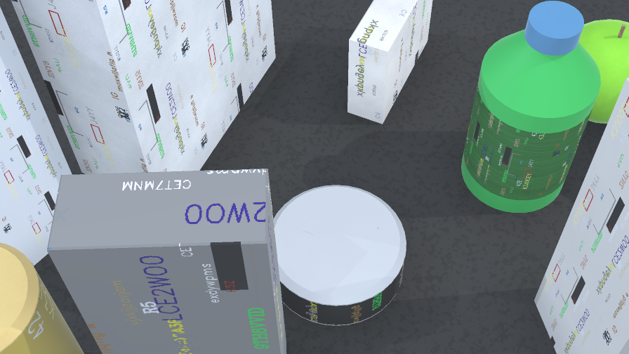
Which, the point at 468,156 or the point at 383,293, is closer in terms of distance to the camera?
the point at 383,293

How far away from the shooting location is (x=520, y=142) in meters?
0.499

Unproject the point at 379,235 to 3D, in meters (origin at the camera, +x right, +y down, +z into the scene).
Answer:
(0.039, 0.035, 0.507)

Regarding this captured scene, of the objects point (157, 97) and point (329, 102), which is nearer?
point (157, 97)

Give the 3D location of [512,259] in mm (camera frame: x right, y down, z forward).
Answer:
(127, 53, 536)

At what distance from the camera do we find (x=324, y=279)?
1.609ft

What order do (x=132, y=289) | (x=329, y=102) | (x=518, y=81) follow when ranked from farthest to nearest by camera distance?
1. (x=329, y=102)
2. (x=518, y=81)
3. (x=132, y=289)

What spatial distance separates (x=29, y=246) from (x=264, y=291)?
218mm

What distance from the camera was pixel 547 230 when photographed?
549mm

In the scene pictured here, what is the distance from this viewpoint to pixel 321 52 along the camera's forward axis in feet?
2.120

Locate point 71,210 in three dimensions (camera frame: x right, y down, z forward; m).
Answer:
(-0.101, 0.014, 0.351)

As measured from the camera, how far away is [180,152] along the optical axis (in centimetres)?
54.2

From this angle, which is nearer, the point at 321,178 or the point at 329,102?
the point at 321,178

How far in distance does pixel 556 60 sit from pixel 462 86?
0.157m

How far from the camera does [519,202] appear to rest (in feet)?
1.795

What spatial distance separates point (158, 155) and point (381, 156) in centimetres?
16.0

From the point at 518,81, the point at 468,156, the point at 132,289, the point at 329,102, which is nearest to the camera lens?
the point at 132,289

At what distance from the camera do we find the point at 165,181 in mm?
358

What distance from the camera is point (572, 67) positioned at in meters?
0.472

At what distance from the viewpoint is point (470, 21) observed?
0.663m

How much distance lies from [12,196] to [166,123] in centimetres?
9.8

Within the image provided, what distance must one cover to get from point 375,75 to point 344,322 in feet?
0.554

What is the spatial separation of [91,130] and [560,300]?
11.43 inches
